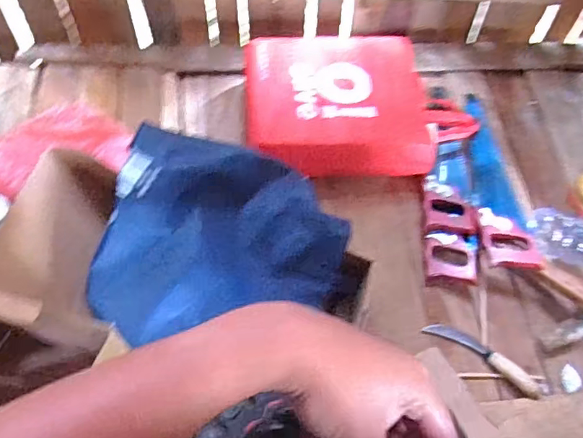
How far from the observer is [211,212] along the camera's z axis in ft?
2.601

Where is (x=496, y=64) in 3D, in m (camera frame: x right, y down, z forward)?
(0.497, -0.375, 1.267)

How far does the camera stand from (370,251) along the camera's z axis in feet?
3.233

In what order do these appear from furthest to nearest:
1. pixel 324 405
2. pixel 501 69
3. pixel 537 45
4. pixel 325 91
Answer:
pixel 537 45, pixel 501 69, pixel 325 91, pixel 324 405

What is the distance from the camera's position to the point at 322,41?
43.37 inches

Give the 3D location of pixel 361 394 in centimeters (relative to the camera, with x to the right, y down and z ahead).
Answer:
(4.1, 10.2, 30.1)

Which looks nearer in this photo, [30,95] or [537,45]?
[30,95]

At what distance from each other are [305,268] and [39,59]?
0.834 metres

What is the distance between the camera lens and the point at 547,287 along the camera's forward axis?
944 mm

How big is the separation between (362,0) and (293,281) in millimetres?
786

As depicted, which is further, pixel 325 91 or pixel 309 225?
pixel 325 91

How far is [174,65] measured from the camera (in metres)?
1.173

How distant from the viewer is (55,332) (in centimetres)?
76.6

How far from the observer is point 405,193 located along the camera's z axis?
3.421 feet

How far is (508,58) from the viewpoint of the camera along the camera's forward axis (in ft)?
4.316

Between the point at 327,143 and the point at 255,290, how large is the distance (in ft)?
1.236

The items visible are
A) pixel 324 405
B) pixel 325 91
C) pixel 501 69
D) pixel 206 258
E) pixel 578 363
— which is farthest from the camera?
pixel 501 69

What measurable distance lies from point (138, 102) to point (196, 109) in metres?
0.122

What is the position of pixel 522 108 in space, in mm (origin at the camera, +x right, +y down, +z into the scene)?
(531, -255, 1200)

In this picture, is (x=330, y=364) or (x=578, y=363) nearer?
(x=330, y=364)

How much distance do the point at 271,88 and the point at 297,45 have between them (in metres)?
0.120

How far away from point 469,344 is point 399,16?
2.702 feet

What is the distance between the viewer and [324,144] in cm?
103.3
